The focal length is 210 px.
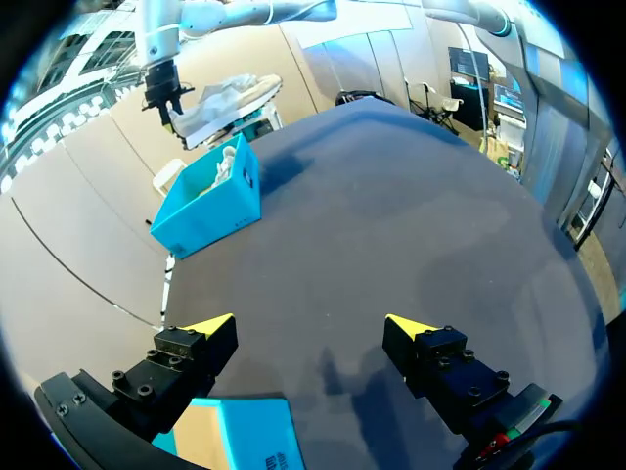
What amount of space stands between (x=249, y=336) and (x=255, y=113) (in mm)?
1914

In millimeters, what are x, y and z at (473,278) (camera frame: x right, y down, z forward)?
(258, 61, 249)

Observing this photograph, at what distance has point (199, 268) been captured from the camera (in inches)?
19.20

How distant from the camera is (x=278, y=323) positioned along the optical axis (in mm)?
328

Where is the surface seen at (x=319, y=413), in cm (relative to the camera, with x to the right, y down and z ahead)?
(1.2, 24.2, 21.5)

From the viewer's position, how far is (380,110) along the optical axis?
0.732 m

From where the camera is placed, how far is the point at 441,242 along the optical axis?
1.017 ft

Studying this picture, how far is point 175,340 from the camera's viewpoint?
0.199ft

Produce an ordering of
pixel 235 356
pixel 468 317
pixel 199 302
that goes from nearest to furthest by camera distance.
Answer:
pixel 468 317 → pixel 235 356 → pixel 199 302

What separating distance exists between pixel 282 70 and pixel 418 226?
7.516 ft

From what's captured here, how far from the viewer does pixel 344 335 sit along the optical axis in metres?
0.280

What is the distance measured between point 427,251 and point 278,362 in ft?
1.003

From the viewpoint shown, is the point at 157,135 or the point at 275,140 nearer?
the point at 275,140

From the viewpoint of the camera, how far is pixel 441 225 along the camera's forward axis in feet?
1.077

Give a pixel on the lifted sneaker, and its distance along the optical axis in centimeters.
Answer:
(219, 102), 35.3 centimeters

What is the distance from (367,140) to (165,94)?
58.3cm

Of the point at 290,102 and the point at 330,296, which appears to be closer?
the point at 330,296

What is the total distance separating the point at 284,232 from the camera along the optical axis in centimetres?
45.6
